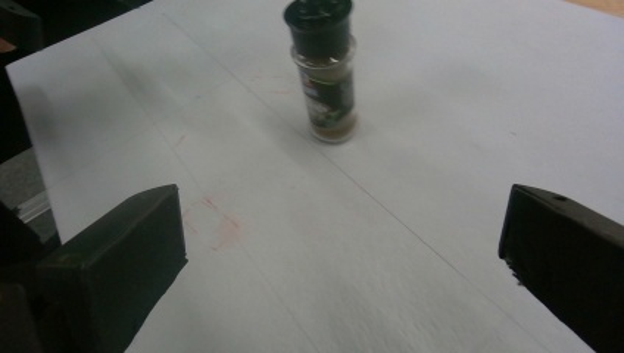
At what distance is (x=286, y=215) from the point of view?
23.0 centimetres

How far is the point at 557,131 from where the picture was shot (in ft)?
0.778

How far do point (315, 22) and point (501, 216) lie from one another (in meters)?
0.168

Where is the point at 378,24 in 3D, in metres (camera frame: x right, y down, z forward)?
(0.073, -0.164, 0.345)

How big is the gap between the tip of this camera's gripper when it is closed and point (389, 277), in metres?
0.108

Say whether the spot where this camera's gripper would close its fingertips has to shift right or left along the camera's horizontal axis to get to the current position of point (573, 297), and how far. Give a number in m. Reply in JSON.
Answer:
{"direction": "right", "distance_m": 0.049}

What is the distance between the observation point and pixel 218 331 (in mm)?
193

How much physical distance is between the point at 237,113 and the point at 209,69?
3.24 inches

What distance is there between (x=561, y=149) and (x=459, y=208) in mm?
91

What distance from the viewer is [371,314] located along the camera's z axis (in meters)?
0.186

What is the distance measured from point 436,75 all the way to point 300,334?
0.792 feet

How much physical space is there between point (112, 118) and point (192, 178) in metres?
0.131

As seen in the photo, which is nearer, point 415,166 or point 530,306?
point 530,306

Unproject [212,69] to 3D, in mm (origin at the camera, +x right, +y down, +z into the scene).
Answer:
(-105, -114, 341)

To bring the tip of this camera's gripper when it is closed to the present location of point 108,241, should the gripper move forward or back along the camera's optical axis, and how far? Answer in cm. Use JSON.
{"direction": "back", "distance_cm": 5.2}

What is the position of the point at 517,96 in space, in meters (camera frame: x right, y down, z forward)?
(0.169, -0.066, 0.261)

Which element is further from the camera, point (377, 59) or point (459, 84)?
point (377, 59)

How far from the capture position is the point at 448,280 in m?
0.190

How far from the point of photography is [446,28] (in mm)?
323

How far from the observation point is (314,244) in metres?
0.215

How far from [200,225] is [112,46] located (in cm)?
30.3

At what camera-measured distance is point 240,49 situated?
13.96 inches

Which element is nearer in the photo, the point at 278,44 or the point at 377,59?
the point at 377,59

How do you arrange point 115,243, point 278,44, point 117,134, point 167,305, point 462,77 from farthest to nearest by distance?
point 278,44 → point 117,134 → point 462,77 → point 167,305 → point 115,243

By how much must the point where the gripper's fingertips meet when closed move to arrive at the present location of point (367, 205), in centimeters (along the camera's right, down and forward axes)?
(3.0, 1.4, 11.3)

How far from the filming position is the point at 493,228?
203mm

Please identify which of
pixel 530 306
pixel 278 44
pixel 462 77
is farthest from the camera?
pixel 278 44
